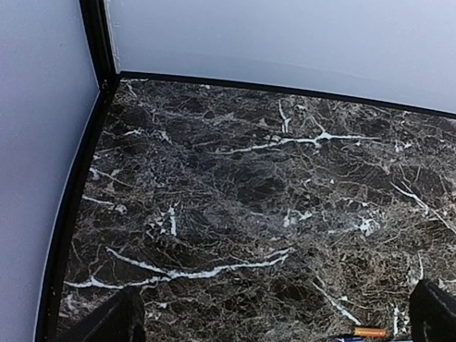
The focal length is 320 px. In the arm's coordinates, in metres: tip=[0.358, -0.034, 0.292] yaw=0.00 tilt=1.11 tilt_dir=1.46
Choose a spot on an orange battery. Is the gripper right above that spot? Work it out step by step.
Orange battery: at (359, 330)
Where the gripper would land: (222, 338)
Gap right in the picture ≈ 0.163 m
Gap up in the picture ≈ 0.007 m
Picture right, in the arm's axes = (cos(yaw), sin(yaw)) = (cos(0.00), sin(0.00)) = (1.000, 0.000)
Picture up, in the arm's axes = (-sin(yaw), cos(yaw)) = (0.000, 1.000)
Move = gap right × picture right + gap up × picture up = 0.163 × (1.000, 0.000) + 0.007 × (0.000, 1.000) = (0.163, 0.007) m
Target = tip + move = (0.358, -0.034) + (0.163, 0.007) = (0.521, -0.027) m
Distance to move = √(0.163² + 0.007²) = 0.163 m
Lined up (within 0.02 m)? 0.163 ≥ 0.02, so no
